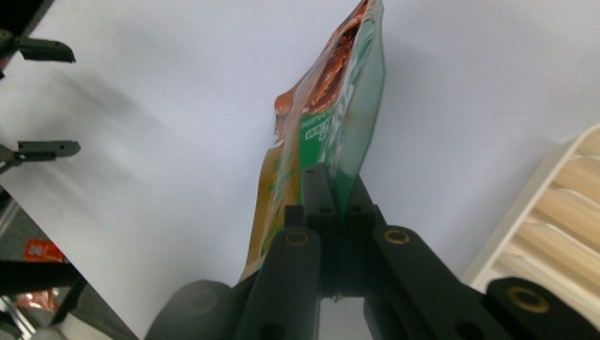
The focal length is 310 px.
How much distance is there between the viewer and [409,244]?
0.070 m

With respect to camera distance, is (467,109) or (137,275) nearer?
(467,109)

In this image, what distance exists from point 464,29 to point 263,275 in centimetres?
30.2

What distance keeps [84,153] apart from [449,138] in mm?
383

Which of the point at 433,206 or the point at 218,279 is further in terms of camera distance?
the point at 218,279

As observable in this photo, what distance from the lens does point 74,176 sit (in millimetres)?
346

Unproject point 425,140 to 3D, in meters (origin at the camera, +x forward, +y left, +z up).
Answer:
(0.270, -0.111, 0.025)

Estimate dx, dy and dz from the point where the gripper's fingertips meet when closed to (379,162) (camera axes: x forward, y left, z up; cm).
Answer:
(16.4, -6.3, 1.3)

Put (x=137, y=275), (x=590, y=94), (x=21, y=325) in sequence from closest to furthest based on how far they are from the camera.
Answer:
1. (x=590, y=94)
2. (x=137, y=275)
3. (x=21, y=325)

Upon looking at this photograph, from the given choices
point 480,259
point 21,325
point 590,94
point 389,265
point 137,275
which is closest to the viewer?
point 389,265

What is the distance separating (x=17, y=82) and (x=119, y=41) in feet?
0.498

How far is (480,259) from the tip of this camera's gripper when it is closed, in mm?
181

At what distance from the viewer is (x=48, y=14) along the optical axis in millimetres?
385

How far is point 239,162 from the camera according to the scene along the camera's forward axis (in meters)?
0.304

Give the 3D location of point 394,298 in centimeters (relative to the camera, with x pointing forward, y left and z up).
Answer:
(6.1, -1.9, -2.6)

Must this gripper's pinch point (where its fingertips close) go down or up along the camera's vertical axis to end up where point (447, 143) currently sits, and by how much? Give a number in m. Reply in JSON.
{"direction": "up", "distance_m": 0.029}

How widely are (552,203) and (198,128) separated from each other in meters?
0.307

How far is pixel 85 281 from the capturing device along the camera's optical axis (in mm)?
477

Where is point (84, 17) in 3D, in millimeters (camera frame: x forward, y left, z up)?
(372, 262, 185)

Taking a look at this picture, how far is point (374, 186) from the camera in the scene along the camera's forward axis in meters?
0.275

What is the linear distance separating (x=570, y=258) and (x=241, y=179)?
272 millimetres

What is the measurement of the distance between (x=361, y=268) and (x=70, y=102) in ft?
1.353

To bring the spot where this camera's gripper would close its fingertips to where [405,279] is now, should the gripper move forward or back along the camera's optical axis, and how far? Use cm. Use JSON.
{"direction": "back", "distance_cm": 5.4}

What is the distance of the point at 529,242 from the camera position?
0.233 meters

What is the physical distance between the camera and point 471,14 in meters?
0.274

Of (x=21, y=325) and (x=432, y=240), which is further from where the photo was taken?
(x=21, y=325)

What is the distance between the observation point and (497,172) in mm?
255
